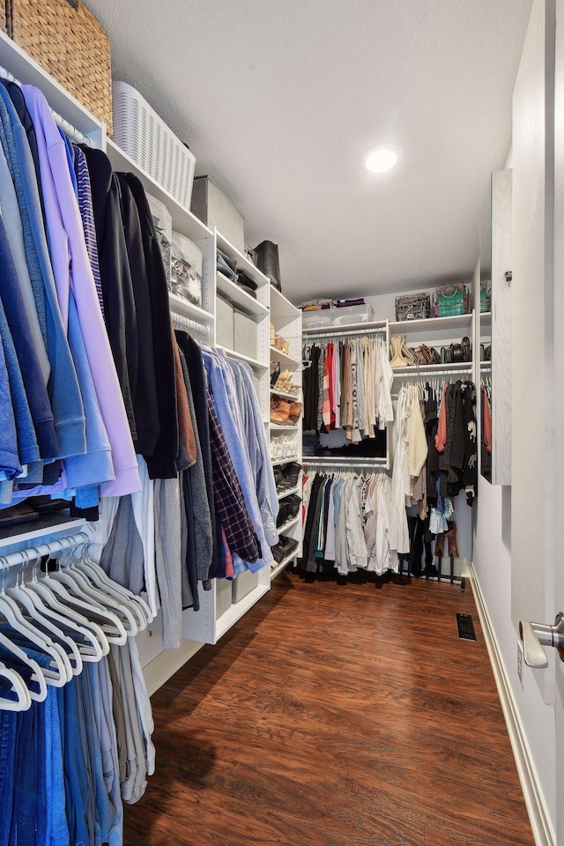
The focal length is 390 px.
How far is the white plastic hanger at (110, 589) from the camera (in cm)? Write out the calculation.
Opposite edges: (89, 557), (130, 637)
Physical size ≈ 27.2 cm
Size in the image = √((130 - 89)² + (637 - 557)²) = 90 px
Distance from the camera = focal length × physical size / size in the image = 390 × 27.2 / 90 = 117.9 cm
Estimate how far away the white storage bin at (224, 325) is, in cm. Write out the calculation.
Opposite edges: (224, 298), (224, 348)
Physical size ≈ 25.6 cm
Size in the image = 348 - 298 = 50 px
Distance from the camera = focal length × physical size / size in the image = 390 × 25.6 / 50 = 199.7 cm
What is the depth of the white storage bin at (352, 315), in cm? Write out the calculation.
Opposite edges: (331, 319), (373, 312)
Physical size ≈ 37.4 cm
Size in the image = √((373 - 331)² + (319 - 312)²) = 43 px
Distance from the camera = focal length × physical size / size in the image = 390 × 37.4 / 43 = 339.2 cm
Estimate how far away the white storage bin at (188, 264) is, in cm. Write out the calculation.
Opposite edges: (173, 231), (199, 306)
Physical size ≈ 34.1 cm
Size in the image = √((199 - 173)² + (306 - 231)²) = 79 px
Distance from the camera = focal length × physical size / size in the image = 390 × 34.1 / 79 = 168.3 cm
